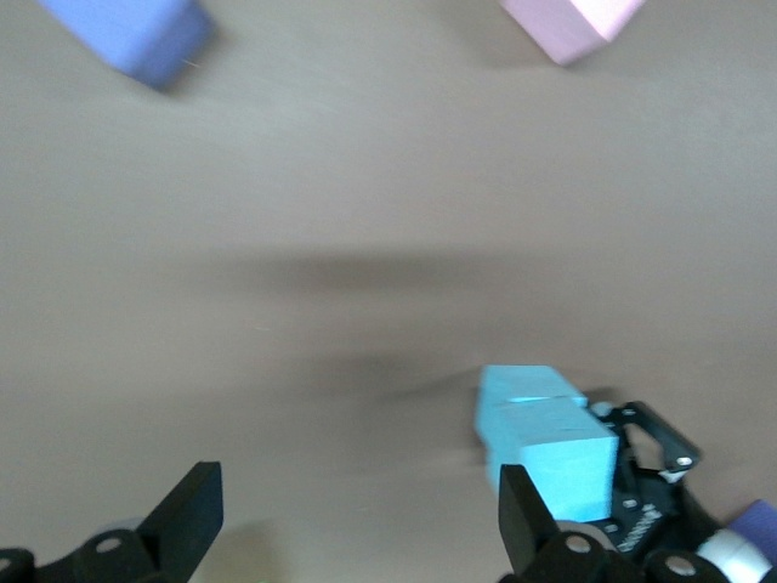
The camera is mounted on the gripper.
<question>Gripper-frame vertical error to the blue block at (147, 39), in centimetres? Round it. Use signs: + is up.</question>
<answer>19</answer>
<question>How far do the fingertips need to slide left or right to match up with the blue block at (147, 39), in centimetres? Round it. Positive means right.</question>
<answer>-12</answer>
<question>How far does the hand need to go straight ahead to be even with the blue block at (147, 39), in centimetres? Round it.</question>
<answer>10</answer>
